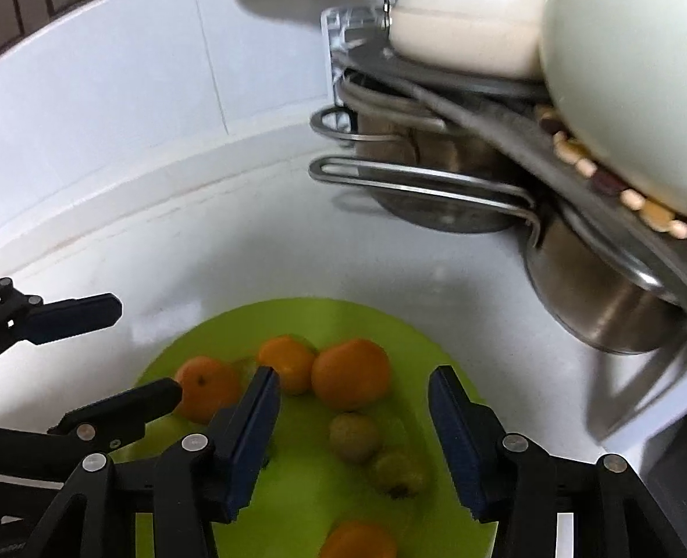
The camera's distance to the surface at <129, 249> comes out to three hundred nineteen millimetres.
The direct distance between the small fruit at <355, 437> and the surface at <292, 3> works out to three hundred eighty-one millimetres.
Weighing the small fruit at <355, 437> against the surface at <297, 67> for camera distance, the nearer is the small fruit at <355, 437>.
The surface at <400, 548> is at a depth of one hundred thirty-six millimetres.
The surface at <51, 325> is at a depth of one hundred twenty-eight millimetres.
